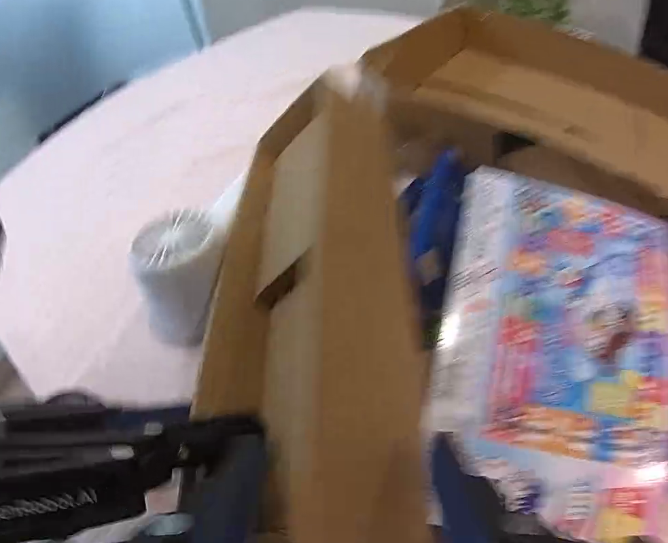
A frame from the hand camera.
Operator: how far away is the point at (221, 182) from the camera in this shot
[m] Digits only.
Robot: 0.369
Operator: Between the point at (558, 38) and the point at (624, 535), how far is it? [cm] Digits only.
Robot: 60.3
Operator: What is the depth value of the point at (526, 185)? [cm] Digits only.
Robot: 26.6
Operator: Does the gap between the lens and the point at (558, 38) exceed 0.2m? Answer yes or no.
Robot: Yes.
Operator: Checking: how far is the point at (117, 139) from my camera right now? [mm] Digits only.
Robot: 476
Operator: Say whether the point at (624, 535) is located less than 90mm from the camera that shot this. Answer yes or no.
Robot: No.
